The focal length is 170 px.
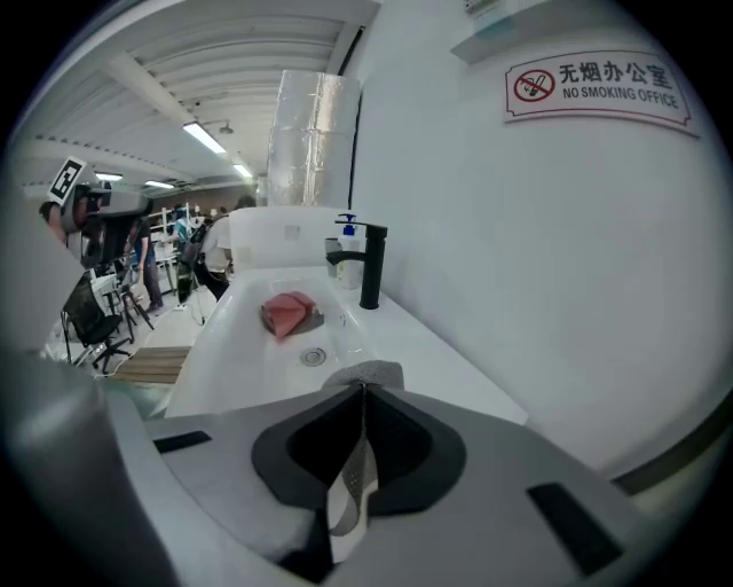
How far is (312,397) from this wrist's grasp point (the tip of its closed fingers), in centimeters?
3.2

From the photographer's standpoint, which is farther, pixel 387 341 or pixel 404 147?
pixel 404 147

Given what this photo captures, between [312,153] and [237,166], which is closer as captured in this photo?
[312,153]

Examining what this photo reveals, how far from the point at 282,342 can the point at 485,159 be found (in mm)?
577

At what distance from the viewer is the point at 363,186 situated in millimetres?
609

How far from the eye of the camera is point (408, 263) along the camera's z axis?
406 mm

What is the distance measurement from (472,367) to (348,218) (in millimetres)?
439

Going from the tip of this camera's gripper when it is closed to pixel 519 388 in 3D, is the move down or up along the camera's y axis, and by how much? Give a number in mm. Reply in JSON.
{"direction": "down", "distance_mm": 71}

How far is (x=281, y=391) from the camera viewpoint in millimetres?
305

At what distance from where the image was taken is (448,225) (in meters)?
0.284

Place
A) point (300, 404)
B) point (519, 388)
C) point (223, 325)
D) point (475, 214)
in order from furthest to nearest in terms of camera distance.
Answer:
point (223, 325)
point (475, 214)
point (519, 388)
point (300, 404)

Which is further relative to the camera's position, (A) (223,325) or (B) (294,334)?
(B) (294,334)

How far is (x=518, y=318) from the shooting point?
0.185 metres

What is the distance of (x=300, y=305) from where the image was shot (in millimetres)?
511

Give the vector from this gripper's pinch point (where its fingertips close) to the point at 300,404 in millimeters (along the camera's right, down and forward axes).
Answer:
(-26, 0, -31)

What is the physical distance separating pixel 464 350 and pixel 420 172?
37.5 centimetres

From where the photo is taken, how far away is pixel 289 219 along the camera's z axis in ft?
2.008

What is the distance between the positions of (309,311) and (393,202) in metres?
0.411

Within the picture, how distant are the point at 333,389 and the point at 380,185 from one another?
0.576 m

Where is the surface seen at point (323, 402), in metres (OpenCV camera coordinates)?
(-0.022, 0.053, 0.079)

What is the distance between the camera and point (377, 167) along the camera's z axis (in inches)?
19.54

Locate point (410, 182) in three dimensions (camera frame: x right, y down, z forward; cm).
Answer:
(10.2, -27.5, 36.3)

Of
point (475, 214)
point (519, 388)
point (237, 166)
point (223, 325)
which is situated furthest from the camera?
point (237, 166)

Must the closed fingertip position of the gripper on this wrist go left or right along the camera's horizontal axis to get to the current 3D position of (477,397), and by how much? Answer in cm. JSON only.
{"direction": "right", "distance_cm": 15.0}

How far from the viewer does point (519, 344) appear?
18.3cm

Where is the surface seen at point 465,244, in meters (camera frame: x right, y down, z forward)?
(0.162, -0.088, 0.257)

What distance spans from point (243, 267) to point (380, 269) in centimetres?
58.1
